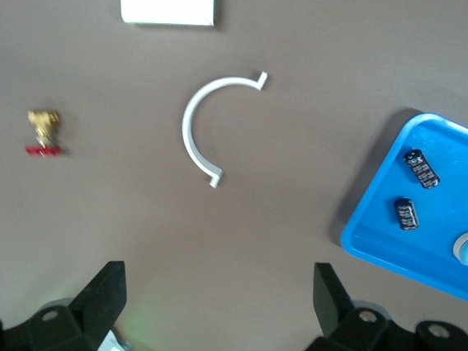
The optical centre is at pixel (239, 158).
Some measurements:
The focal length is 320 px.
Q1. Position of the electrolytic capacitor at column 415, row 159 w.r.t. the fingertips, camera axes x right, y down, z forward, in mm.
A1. [281, -61, 325]

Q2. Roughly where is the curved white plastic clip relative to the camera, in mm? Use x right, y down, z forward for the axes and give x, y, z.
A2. [-48, 18, 521]

